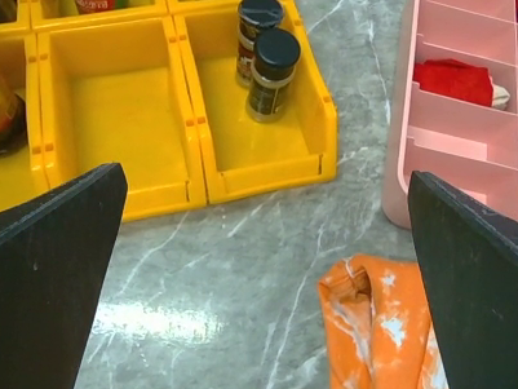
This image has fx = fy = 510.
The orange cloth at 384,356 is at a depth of 15.2 in.
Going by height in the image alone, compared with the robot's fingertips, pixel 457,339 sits lower.
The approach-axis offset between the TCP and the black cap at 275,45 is 9.7 in.
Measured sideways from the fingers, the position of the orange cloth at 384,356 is 3.2 in right.
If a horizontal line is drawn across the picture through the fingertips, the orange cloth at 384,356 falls below it.
